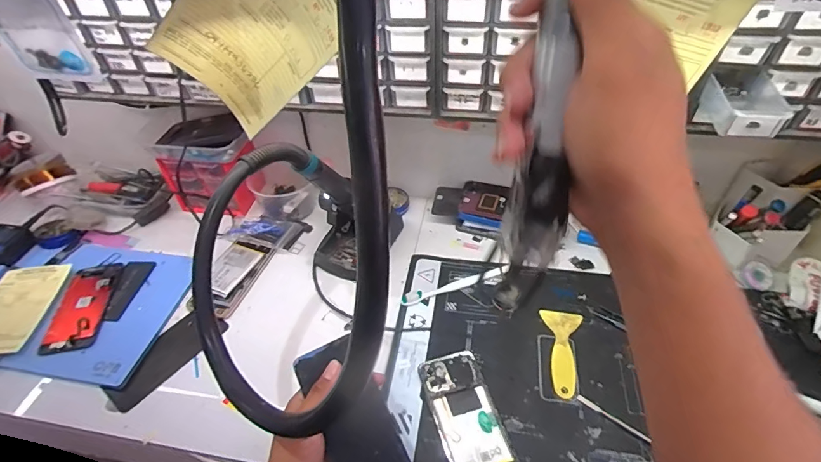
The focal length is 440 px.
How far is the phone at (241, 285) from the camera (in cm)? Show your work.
Edge pixels: (269, 248), (219, 319)
Real span across the line of sight ≈ 13.4 cm
Span in the image = √((269 − 219)² + (319 − 248)²) = 87 px
Distance from the camera = focal length × real span ÷ span in the image = 440 × 13.4 ÷ 87 = 67.8 cm
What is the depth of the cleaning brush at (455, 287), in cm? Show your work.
Edge pixels: (401, 301), (507, 271)
Real span across the line of sight ≈ 16.5 cm
Span in the image = √((507 − 401)² + (301 − 271)²) = 110 px
Distance from the camera = focal length × real span ÷ span in the image = 440 × 16.5 ÷ 110 = 66.0 cm
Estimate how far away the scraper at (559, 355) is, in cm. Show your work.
Edge pixels: (564, 312), (558, 397)
Real span across the line of sight ≈ 11.3 cm
Span in the image = √((564 − 558)² + (397 − 312)²) = 85 px
Distance from the camera = focal length × real span ÷ span in the image = 440 × 11.3 ÷ 85 = 58.5 cm
